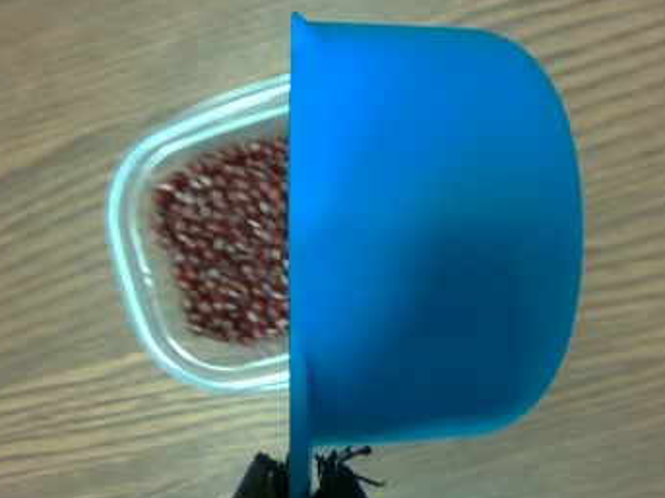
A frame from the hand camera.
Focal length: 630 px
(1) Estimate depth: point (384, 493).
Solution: 32.5 centimetres
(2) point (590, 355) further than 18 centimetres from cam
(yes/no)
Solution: Yes
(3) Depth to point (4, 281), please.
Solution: 33.2 centimetres
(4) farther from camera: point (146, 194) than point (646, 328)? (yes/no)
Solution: No
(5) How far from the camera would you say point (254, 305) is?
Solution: 29.2 centimetres
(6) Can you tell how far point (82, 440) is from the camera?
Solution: 33.3 centimetres
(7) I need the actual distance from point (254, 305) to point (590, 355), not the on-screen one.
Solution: 17.0 centimetres
